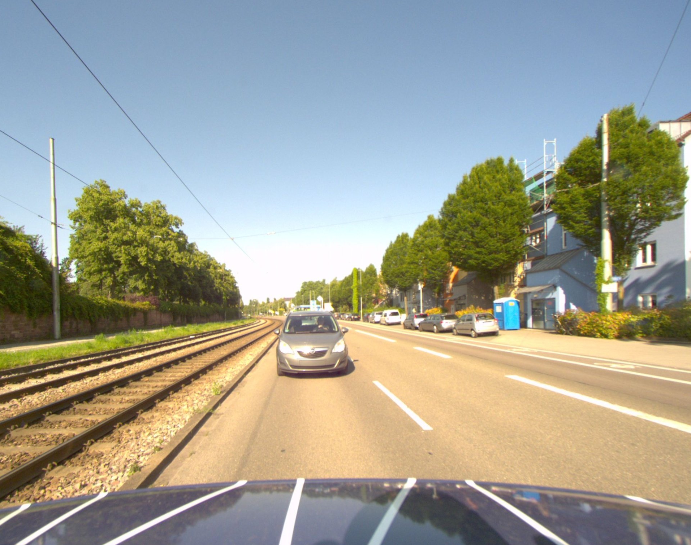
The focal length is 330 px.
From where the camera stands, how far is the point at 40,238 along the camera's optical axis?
29555 mm

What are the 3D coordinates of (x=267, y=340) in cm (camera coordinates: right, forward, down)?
(-487, 1918, 416)

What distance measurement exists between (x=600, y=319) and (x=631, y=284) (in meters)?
4.99

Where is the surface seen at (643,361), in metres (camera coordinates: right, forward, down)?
(9.33, 11.62, 2.96)

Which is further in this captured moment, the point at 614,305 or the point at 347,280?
the point at 347,280

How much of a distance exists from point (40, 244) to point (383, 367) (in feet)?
121

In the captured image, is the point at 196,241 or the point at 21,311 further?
the point at 196,241

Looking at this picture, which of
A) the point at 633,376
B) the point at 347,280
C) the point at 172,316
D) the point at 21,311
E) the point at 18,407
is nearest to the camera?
the point at 18,407

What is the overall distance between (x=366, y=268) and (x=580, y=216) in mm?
50529

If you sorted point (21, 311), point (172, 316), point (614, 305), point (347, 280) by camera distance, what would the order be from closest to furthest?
1. point (21, 311)
2. point (614, 305)
3. point (172, 316)
4. point (347, 280)

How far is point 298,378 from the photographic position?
787cm

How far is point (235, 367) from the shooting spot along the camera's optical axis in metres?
9.79

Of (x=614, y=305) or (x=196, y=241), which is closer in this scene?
(x=614, y=305)

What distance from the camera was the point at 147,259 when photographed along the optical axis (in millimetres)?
31705

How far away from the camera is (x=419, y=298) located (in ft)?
150

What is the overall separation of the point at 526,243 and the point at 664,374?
18434 millimetres

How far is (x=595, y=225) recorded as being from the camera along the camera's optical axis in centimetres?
1852

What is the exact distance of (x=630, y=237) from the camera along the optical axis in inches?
699

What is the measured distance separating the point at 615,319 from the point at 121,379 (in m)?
20.6

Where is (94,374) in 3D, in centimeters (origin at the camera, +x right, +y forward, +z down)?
(-766, 873, 307)

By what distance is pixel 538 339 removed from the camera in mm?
18852

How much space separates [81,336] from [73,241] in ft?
79.9

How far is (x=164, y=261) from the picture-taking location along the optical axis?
35.5 m
